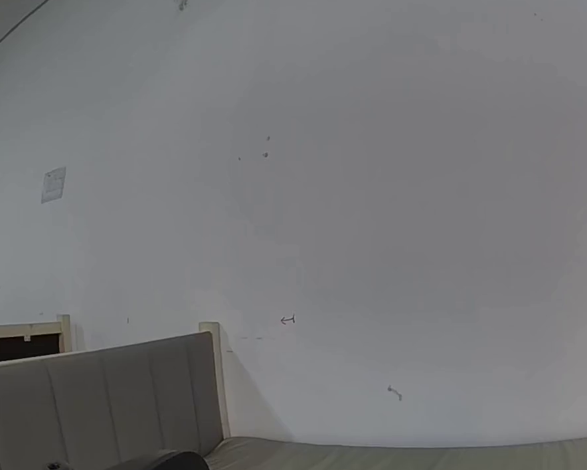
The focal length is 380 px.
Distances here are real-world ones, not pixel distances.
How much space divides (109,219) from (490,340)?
5.087ft

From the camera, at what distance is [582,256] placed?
854 mm

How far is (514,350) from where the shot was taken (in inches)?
35.44

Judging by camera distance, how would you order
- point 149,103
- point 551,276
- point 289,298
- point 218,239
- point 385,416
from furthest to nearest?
point 149,103 → point 218,239 → point 289,298 → point 385,416 → point 551,276

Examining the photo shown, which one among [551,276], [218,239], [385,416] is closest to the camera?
[551,276]

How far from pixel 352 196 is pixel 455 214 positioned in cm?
32.0

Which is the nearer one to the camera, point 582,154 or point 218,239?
point 582,154

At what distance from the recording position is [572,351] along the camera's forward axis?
2.719ft

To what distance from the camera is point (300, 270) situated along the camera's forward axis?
1190mm

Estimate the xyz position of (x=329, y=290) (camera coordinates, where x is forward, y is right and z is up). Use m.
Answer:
(1.145, 0.106, -0.170)

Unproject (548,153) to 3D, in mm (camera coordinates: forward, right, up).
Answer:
(931, 741, 266)

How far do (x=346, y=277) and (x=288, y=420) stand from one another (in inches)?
20.00

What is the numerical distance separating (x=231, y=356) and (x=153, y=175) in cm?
77.0

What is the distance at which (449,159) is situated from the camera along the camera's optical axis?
105.1 centimetres

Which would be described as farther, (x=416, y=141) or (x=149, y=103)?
(x=149, y=103)

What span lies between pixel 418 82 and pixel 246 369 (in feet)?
3.594

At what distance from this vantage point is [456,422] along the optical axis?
0.936 metres

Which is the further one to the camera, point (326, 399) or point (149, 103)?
point (149, 103)

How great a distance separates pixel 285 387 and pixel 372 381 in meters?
0.290

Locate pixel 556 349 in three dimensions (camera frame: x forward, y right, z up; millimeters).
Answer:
(849, 735, -329)

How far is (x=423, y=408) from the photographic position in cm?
98.3

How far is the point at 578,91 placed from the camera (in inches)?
35.77

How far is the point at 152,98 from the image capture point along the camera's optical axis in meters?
1.578
